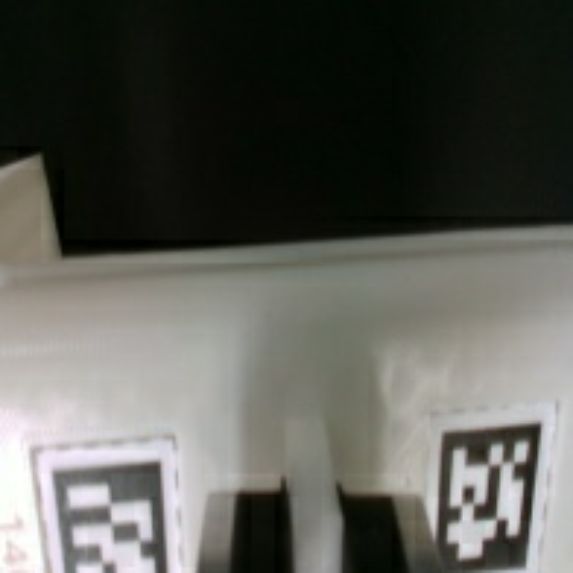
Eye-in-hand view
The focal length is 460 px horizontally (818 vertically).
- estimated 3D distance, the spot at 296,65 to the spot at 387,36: 28 mm
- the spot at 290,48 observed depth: 139 mm
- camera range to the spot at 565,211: 154 mm
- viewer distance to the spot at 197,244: 148 mm
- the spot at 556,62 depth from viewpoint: 145 mm
